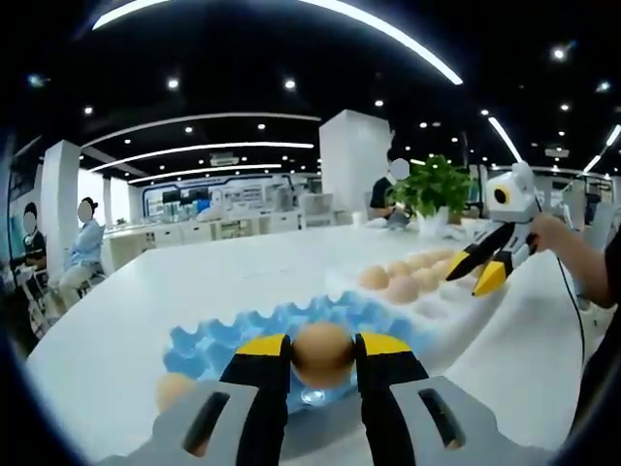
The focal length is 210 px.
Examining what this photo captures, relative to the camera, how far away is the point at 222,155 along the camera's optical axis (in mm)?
5204

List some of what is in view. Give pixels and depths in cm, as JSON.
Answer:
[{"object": "brown egg", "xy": [322, 354], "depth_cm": 9.5}, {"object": "blue egg tray", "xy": [218, 342], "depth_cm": 15.9}, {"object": "long white table", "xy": [146, 301], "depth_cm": 28.3}, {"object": "potted plant", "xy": [433, 189], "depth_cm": 66.4}, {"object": "white tray", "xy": [456, 313], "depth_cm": 18.4}]

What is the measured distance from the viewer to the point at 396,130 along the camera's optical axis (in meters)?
4.036

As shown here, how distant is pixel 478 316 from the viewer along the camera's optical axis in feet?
0.620

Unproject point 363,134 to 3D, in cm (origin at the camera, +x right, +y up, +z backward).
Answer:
(83.6, 190.4, -340.3)

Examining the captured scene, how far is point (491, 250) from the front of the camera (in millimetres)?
221

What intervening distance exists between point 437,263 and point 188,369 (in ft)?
1.187

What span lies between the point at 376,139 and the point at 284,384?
4137mm

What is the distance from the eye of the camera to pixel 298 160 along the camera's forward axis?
5617 mm

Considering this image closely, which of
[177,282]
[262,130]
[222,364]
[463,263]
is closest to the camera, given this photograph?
[222,364]

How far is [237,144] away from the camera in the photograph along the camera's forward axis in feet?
15.112

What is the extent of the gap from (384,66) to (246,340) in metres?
3.340

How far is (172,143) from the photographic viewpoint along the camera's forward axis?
374.1cm

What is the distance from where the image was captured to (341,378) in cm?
9.6

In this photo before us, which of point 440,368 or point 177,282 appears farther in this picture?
point 177,282

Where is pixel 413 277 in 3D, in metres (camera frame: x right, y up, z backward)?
(0.134, -0.055, -0.262)

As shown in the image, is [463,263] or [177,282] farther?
[177,282]

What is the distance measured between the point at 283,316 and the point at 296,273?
0.753 feet
